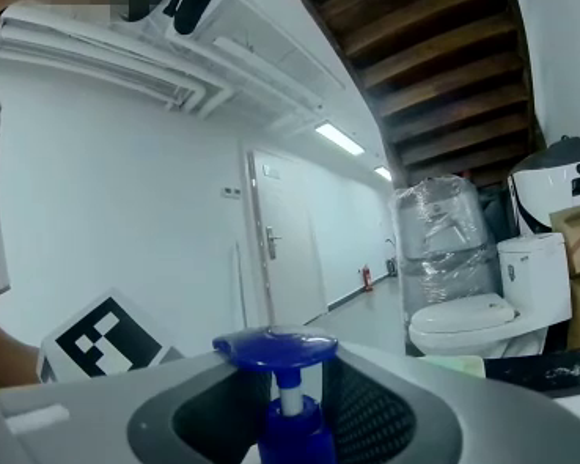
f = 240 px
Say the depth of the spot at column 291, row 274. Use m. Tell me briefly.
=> Roughly 2.50 m from the viewpoint.
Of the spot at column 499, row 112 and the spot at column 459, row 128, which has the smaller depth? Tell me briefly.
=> The spot at column 499, row 112 sits closer.
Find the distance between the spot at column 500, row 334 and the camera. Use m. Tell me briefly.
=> Approximately 0.64 m.
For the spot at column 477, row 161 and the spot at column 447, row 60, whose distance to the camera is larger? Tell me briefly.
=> The spot at column 477, row 161 lies farther out.
